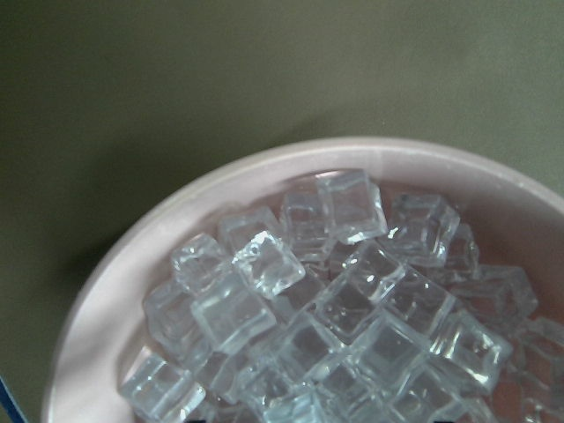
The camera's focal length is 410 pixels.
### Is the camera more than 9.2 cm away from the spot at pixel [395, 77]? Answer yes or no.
yes

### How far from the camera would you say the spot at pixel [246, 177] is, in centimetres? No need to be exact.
13 cm

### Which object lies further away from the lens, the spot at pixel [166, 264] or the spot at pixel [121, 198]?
the spot at pixel [121, 198]

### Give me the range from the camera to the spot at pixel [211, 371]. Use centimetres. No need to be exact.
17 cm

